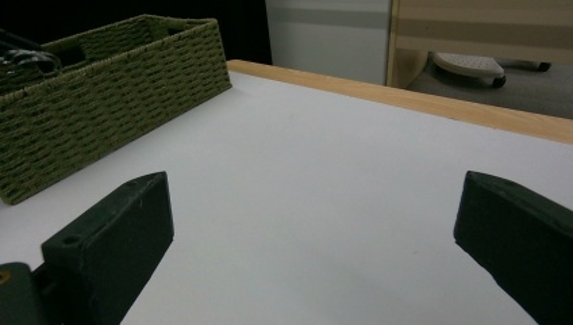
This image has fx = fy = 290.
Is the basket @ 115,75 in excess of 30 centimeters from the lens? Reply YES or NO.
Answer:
YES
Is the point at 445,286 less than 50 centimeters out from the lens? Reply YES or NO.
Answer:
YES
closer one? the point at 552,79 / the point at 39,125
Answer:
the point at 39,125
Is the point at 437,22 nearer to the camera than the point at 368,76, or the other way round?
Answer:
the point at 437,22
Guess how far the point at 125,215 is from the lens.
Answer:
about 7.0 centimeters
